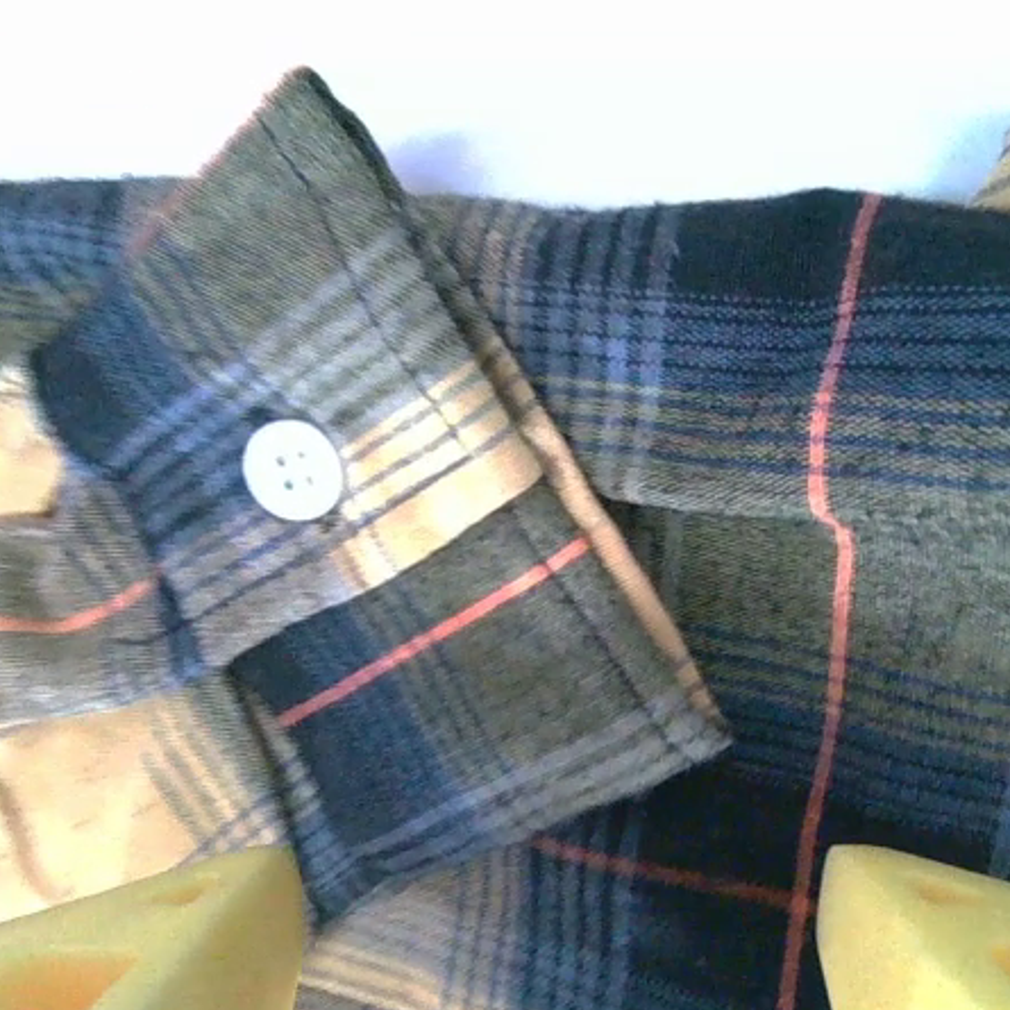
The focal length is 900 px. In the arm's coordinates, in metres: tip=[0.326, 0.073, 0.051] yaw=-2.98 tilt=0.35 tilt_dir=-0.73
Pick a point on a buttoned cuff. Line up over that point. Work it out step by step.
Buttoned cuff: pixel (364, 591)
Spot straight below the gripper: (594, 813)
Offset right in the picture ≈ -0.029 m
Offset up in the picture ≈ 0.028 m
Picture right, in the arm's axes = (cos(yaw), sin(yaw)) = (cos(-2.98), sin(-2.98)) = (-0.987, -0.161)
Picture up, in the arm's axes = (-sin(yaw), cos(yaw)) = (0.161, -0.987)
Move = offset right * picture right + offset up * picture up = -0.029 * (-0.987, -0.161) + 0.028 * (0.161, -0.987) = (0.033, -0.023) m
Goal = tip + move = (0.326, 0.073) + (0.033, -0.023) = (0.359, 0.050) m
Distance to move = sqrt(0.033^2 + (-0.023)^2) = 0.040 m
Lined up already (within 0.02 m)? 0.040 >= 0.02, so no
